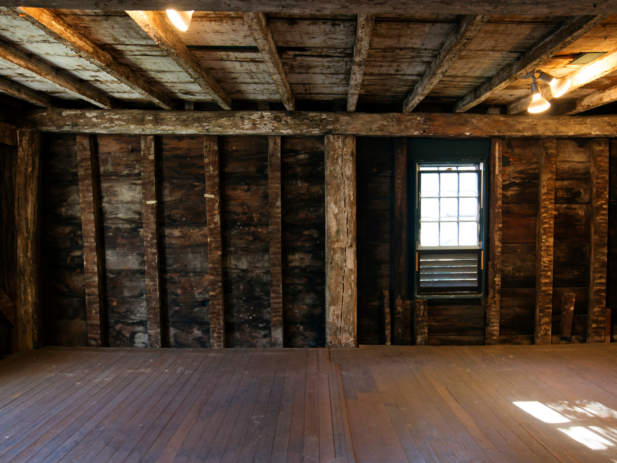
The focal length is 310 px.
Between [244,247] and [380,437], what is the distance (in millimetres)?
2013

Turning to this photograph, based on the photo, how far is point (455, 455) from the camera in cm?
171

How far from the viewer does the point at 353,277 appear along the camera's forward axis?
3.00 metres

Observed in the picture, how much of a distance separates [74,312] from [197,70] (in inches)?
108

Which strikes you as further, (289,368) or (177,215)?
(177,215)

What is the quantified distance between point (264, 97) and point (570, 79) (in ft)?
8.06

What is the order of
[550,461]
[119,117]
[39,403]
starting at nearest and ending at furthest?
[550,461] → [39,403] → [119,117]

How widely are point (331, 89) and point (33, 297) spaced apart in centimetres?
345

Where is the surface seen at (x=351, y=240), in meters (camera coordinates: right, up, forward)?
(0.42, -0.08, 3.00)

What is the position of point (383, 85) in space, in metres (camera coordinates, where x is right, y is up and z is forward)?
(0.63, 1.22, 2.63)

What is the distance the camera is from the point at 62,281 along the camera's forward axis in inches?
128

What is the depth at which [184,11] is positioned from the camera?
4.88ft

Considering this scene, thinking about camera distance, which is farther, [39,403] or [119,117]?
[119,117]

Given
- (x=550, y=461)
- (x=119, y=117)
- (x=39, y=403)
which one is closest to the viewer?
(x=550, y=461)

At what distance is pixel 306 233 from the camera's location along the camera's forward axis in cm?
318

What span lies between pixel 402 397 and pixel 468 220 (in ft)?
6.30

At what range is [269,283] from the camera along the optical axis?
320 centimetres

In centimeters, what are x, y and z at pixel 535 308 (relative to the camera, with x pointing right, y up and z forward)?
(236, -80, 323)

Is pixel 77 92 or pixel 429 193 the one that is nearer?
pixel 77 92

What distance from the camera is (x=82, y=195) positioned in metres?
3.13

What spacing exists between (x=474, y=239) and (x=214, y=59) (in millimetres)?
2915

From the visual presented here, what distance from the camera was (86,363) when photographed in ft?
9.21

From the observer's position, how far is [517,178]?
126 inches
